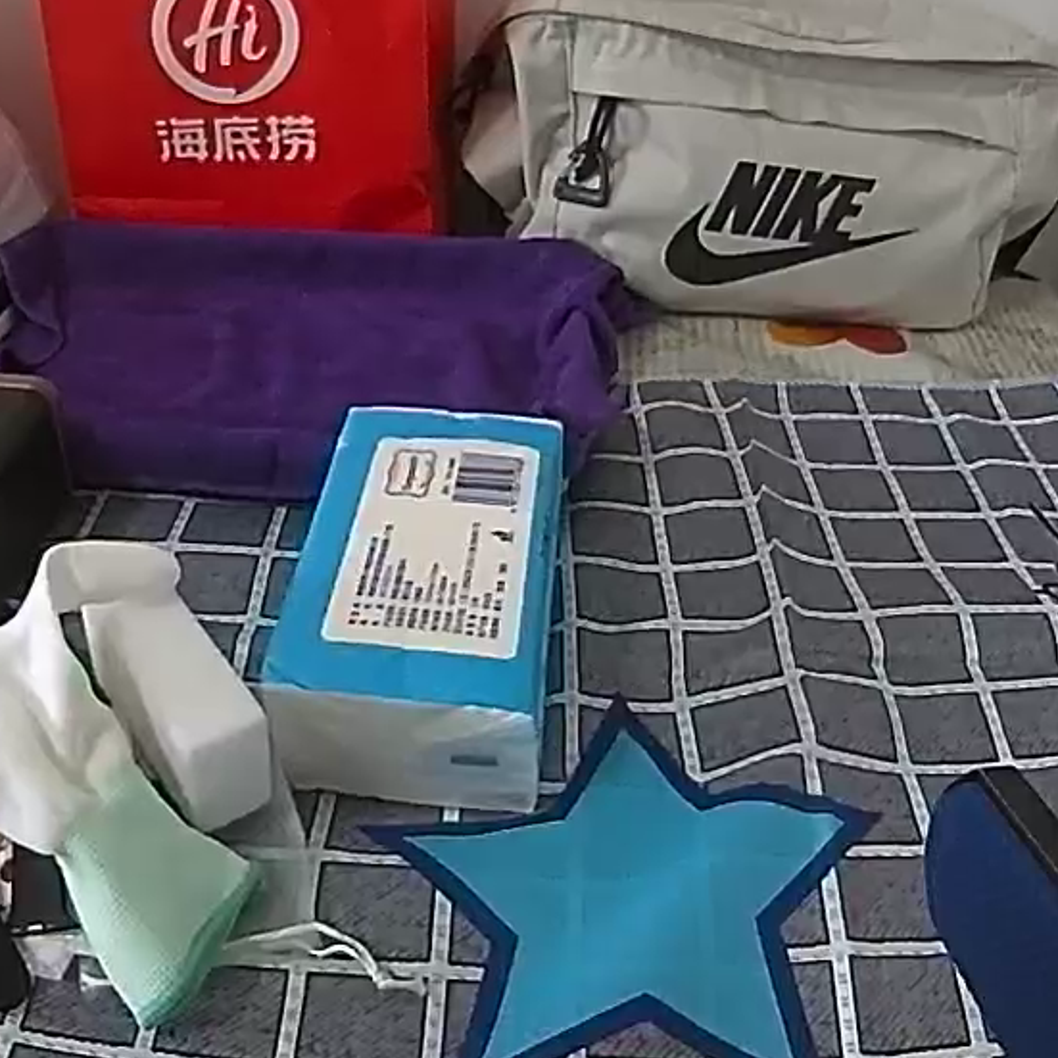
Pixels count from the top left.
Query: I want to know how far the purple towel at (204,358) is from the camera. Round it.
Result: approximately 0.63 metres
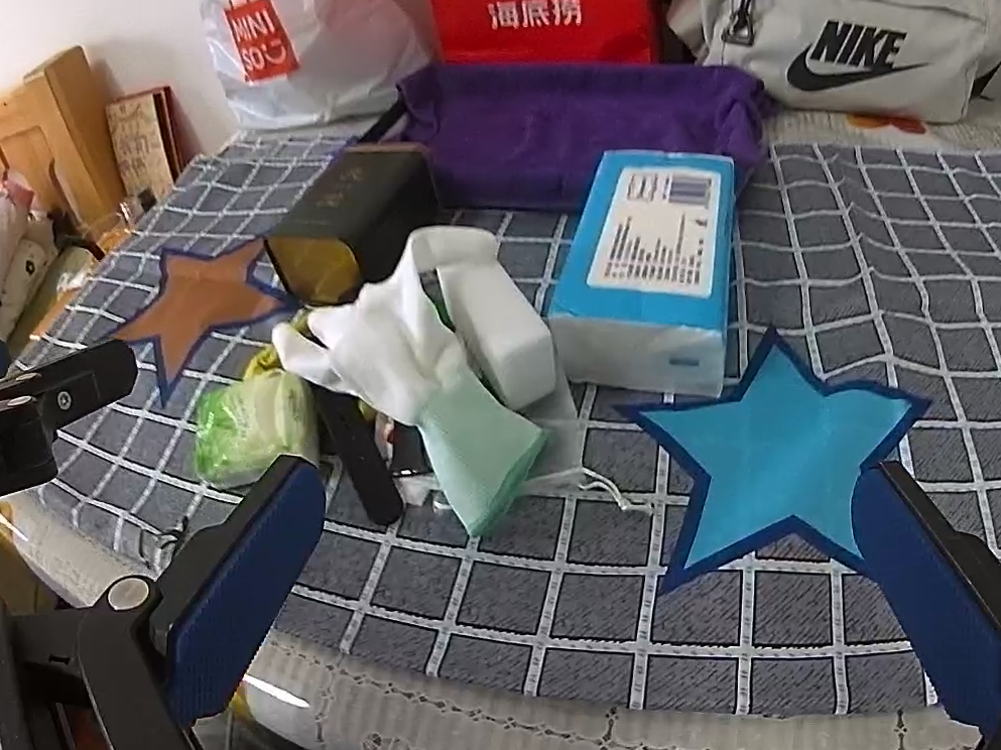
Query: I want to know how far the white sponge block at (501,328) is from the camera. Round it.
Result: approximately 0.30 metres
